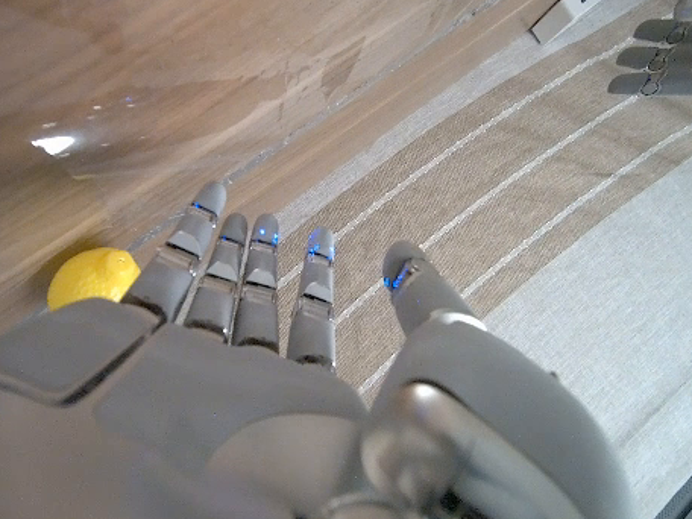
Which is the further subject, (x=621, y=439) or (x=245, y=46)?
(x=621, y=439)

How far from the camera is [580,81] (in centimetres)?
76.7

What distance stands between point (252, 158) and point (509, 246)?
1.726 ft

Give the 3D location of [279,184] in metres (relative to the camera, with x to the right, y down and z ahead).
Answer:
(-0.093, -0.094, 0.449)

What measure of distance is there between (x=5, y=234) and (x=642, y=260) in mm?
947

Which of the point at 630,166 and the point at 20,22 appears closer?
the point at 20,22

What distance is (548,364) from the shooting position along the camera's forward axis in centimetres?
67.0

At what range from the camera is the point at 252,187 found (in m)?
0.384

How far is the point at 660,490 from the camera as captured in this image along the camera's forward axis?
705mm

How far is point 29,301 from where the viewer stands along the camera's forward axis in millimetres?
224

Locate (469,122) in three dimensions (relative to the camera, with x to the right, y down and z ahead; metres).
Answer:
(0.219, -0.236, 0.686)

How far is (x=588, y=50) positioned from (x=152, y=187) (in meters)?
0.890

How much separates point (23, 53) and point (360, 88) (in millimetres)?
314

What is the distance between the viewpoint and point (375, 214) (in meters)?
0.607

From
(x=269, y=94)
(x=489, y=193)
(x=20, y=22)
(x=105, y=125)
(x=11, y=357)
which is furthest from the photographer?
(x=489, y=193)

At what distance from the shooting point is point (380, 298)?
1.932 ft

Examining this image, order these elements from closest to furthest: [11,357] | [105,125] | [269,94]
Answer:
[11,357] → [105,125] → [269,94]

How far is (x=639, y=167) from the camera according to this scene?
781 millimetres

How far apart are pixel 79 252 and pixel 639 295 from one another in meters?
0.904

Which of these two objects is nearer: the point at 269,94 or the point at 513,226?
the point at 269,94

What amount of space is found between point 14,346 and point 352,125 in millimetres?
447

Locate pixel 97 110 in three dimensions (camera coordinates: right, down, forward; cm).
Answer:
(-11.0, -6.1, 13.2)

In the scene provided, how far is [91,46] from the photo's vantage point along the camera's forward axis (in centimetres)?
10.8
